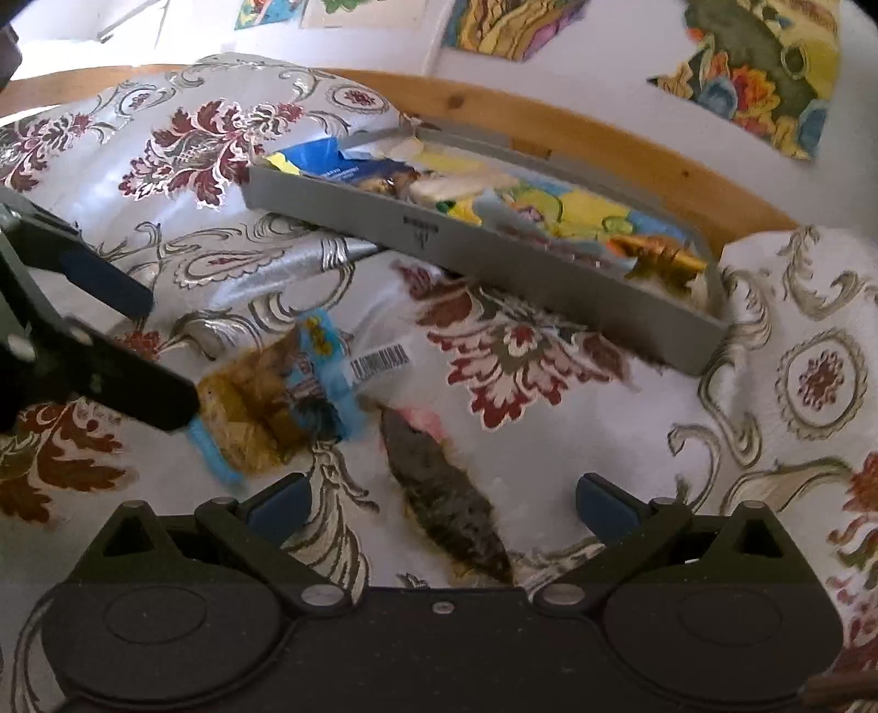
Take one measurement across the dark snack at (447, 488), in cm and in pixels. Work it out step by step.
Actual size ≈ 2.7 cm
Opposite edges: (411, 516), (467, 474)
Size in pixels = √((467 - 411)² + (516 - 474)²) = 70 px
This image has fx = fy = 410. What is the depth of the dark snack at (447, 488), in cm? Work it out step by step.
Depth = focal length × actual size / size in pixels = 410 × 2.7 / 70 = 15.8 cm
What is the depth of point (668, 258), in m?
0.213
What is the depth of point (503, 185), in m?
0.307
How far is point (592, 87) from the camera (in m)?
0.399
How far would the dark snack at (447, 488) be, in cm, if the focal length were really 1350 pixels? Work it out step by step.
Depth = focal length × actual size / size in pixels = 1350 × 2.7 / 70 = 52.1 cm
